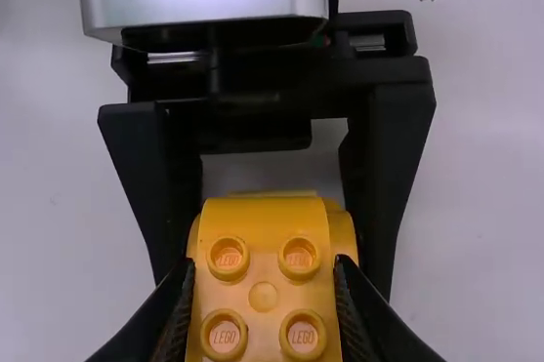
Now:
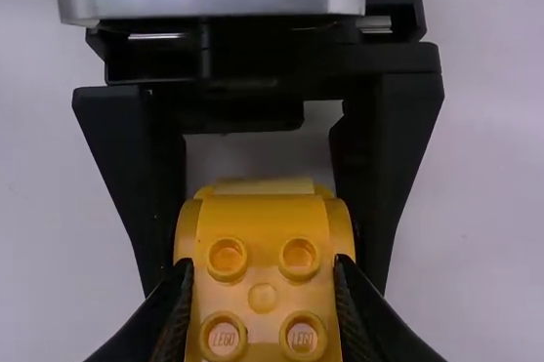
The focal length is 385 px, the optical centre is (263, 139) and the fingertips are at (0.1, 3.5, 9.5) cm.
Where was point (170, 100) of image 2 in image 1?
[186, 121]
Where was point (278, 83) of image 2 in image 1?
[281, 97]
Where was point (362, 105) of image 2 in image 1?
[359, 117]
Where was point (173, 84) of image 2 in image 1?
[188, 104]
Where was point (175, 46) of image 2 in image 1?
[190, 69]
